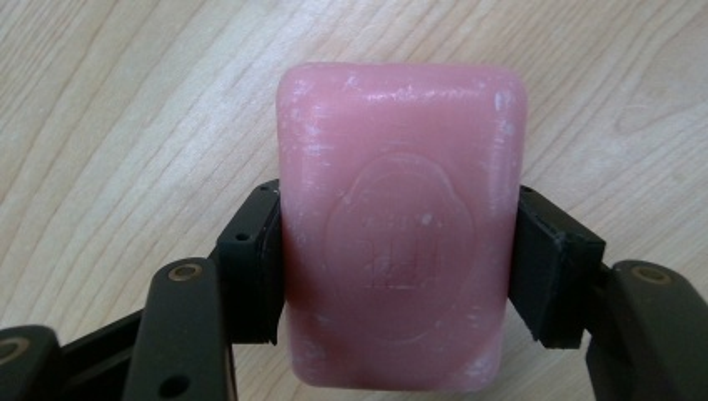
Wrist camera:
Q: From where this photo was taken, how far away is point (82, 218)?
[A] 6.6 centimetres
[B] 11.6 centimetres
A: [B] 11.6 centimetres
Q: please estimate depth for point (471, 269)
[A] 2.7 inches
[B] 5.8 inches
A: [A] 2.7 inches
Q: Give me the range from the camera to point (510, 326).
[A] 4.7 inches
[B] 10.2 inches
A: [A] 4.7 inches
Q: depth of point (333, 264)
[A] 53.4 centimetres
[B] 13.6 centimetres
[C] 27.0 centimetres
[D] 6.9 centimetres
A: [D] 6.9 centimetres
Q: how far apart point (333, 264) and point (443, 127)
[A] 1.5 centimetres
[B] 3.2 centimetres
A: [B] 3.2 centimetres
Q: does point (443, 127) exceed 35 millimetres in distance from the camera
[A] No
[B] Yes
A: [B] Yes
